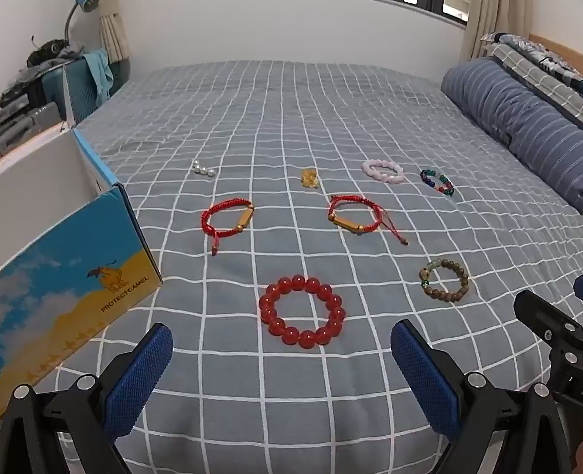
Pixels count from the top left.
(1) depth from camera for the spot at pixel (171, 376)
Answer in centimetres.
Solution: 17.7 centimetres from the camera.
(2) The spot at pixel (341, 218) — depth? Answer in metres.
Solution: Roughly 0.312 metres.
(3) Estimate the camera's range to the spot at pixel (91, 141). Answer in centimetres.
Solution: Looks like 54.5 centimetres.
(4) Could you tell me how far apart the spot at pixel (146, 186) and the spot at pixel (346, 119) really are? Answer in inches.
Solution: Roughly 19.9 inches.
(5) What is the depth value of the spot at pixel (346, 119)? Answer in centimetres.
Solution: The depth is 63.9 centimetres.
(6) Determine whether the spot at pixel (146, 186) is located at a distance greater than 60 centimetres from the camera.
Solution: no
